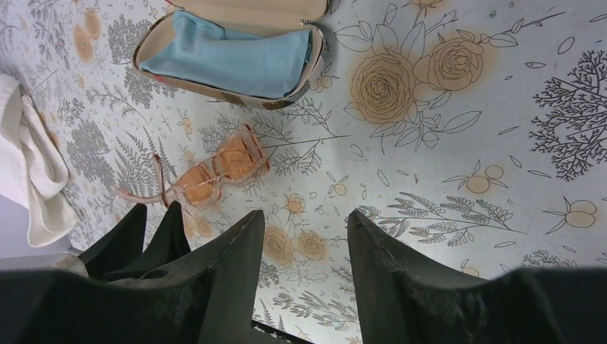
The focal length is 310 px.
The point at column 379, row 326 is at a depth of 83 millimeters.
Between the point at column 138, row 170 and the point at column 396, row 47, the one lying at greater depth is the point at column 138, row 170.
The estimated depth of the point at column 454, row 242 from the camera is 192 millimeters.
